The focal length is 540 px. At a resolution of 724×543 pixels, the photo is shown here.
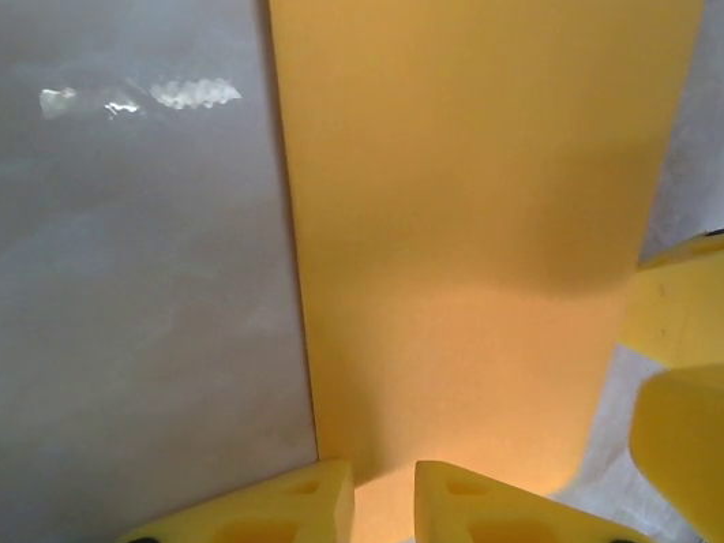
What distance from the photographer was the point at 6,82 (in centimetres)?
4.9

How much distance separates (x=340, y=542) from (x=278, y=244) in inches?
1.71

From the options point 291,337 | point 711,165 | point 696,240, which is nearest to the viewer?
point 291,337

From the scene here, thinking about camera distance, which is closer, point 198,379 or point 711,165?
point 198,379

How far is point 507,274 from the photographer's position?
0.349 ft

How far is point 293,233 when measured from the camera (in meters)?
0.073

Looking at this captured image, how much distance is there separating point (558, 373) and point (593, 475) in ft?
0.204

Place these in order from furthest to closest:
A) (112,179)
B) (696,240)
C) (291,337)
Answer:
(696,240) → (291,337) → (112,179)

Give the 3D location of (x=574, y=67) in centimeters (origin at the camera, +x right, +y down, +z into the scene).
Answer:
(4.0, -3.9, 10.1)

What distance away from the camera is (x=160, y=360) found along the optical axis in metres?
0.065

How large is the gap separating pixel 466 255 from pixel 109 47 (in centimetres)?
6.4

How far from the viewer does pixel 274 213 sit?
7.0 centimetres

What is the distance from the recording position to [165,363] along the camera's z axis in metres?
0.066

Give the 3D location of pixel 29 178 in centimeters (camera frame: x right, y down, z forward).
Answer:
(-3.2, -0.9, 5.2)

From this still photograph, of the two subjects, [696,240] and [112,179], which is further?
[696,240]

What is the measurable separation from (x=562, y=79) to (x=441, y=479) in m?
0.075

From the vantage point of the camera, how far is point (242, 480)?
78mm

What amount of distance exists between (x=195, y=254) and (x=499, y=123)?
5.7cm

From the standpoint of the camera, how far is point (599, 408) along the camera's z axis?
15.9 cm

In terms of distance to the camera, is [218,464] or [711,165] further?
[711,165]

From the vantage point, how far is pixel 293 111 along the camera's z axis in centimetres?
6.7

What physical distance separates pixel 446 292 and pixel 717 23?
0.113 m

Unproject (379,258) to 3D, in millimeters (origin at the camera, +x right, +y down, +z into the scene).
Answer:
(3, -2, 83)
